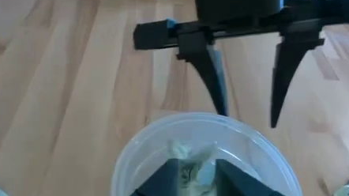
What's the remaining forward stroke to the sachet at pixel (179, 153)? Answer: approx. 5.7cm
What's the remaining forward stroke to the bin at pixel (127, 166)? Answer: approx. 3.0cm
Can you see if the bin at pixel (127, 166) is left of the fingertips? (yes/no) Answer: yes
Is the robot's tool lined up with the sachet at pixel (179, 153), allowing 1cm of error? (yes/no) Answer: no
